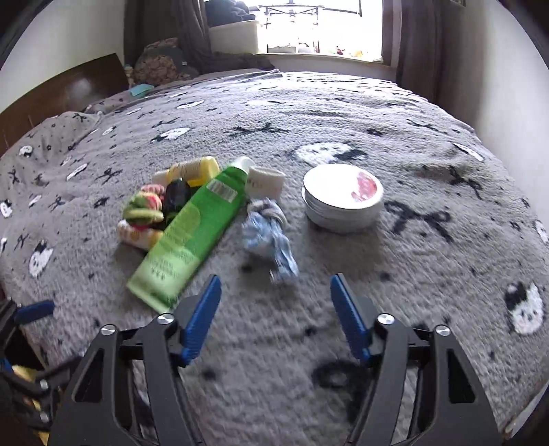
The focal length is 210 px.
Between the spot at pixel (224, 285) and the spot at pixel (287, 155), the greater distance from the camera belongs to the spot at pixel (287, 155).
The camera sees the spot at pixel (351, 226) at a depth of 155 millimetres.
The distance from the camera to the spot at pixel (423, 294) is 118 millimetres.
The spot at pixel (348, 55) is more remote from the camera than the spot at pixel (279, 222) by 1372 millimetres.
As far as I can tell, the spot at pixel (215, 395) is 87 millimetres from the camera.
The distance from the spot at pixel (224, 285) to the spot at pixel (287, 155) is 184 millimetres.
